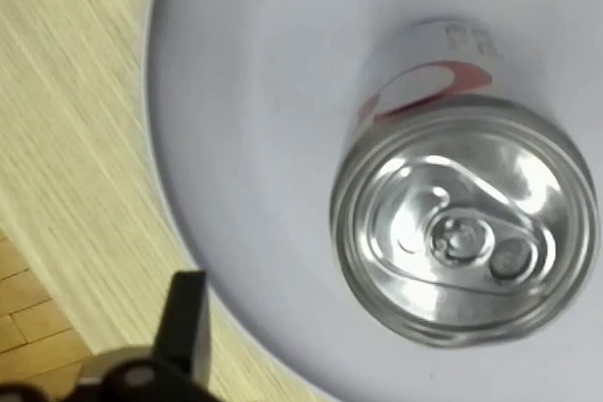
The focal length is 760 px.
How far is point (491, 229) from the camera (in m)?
0.16
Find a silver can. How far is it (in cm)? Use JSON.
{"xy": [464, 223], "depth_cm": 15.6}
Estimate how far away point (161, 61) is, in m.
0.25
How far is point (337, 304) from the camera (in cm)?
28.6
